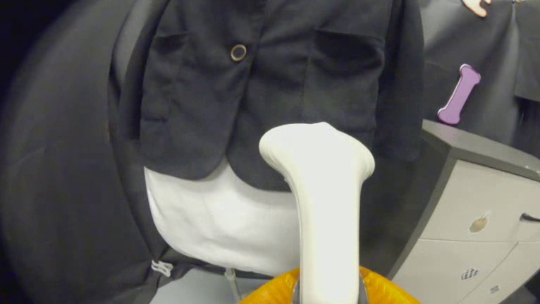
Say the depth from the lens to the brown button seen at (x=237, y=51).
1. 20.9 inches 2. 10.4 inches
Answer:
2.
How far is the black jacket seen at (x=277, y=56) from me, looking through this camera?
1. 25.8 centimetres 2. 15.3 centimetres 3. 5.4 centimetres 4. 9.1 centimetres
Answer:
1.
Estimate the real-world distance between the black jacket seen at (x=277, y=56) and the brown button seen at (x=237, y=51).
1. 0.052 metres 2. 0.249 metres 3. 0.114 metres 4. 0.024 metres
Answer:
1.
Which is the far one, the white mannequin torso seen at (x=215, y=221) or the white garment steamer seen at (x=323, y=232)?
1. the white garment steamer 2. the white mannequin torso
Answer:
2.
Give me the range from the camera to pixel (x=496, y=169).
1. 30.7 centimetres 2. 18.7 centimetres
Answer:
2.
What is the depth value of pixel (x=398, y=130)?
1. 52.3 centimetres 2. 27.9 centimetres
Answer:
2.
